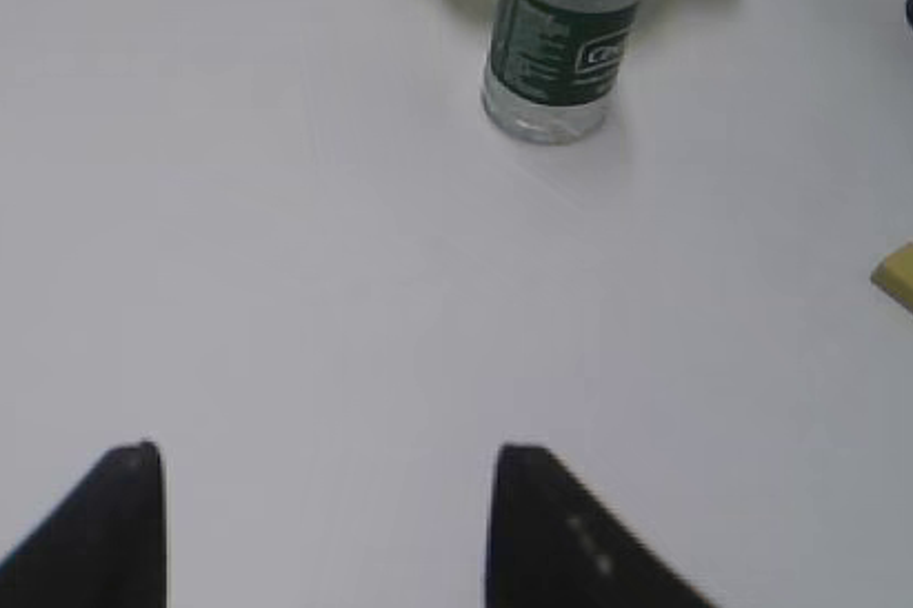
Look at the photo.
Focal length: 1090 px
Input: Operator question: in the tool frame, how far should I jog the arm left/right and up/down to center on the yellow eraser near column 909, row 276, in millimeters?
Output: right by 242, down by 103
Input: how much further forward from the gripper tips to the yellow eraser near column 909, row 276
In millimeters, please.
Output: 310
